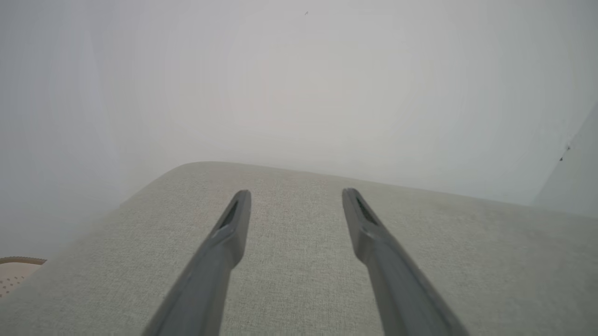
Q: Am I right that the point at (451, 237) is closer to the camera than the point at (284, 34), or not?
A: Yes
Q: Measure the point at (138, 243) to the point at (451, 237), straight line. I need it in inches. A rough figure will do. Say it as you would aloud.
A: Seventeen inches
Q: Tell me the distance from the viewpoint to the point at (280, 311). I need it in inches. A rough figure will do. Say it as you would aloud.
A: Nine inches
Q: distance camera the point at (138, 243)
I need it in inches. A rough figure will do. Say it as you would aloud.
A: Eleven inches
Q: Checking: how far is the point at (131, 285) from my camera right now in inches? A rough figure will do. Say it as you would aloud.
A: Nine inches
